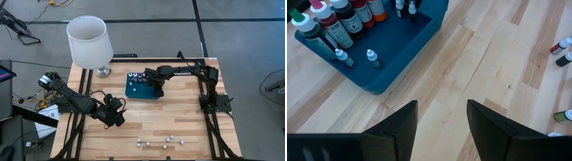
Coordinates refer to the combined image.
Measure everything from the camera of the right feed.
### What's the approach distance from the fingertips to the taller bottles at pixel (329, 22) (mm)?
180 mm

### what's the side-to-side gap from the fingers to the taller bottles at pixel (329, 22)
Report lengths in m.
0.193 m to the left

